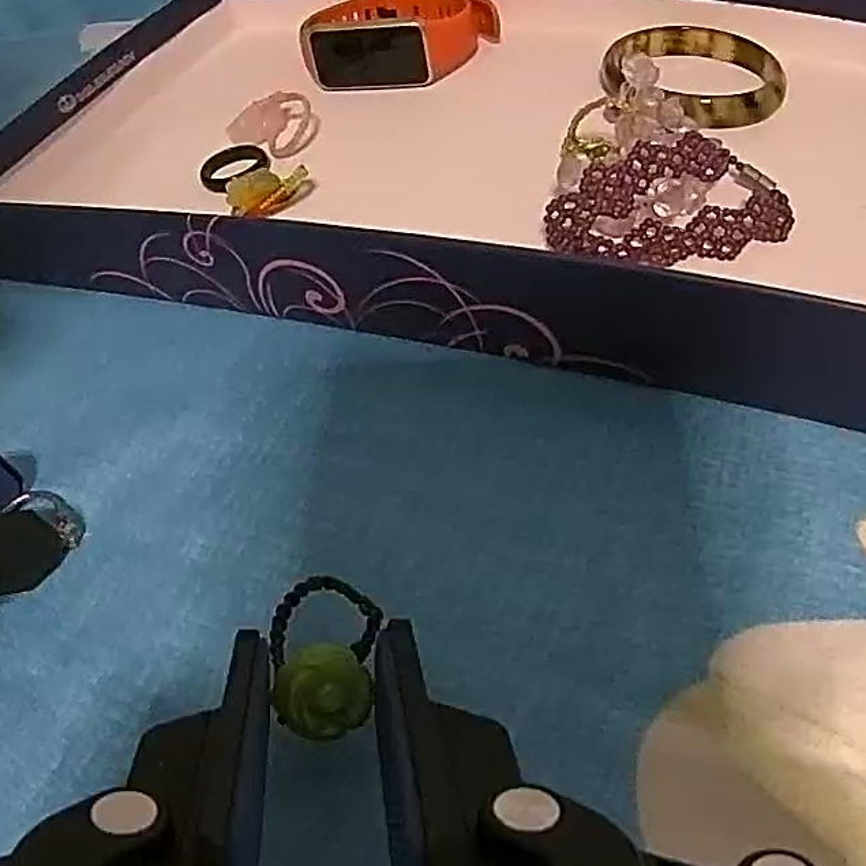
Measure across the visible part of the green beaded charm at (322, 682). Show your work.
True size ≈ 1.5 cm
Opposite edges: (322, 643), (322, 741)
Apparent size = 741 - 643 = 98 px
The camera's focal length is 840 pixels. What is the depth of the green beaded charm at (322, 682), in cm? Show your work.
Distance = focal length * true size / apparent size = 840 * 1.5 / 98 = 12.9 cm
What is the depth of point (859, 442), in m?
0.141
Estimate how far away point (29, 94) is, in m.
0.363
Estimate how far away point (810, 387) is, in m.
0.141
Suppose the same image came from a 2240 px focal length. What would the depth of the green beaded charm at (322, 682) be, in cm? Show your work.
Distance = focal length * true size / apparent size = 2240 * 1.5 / 98 = 34.3 cm
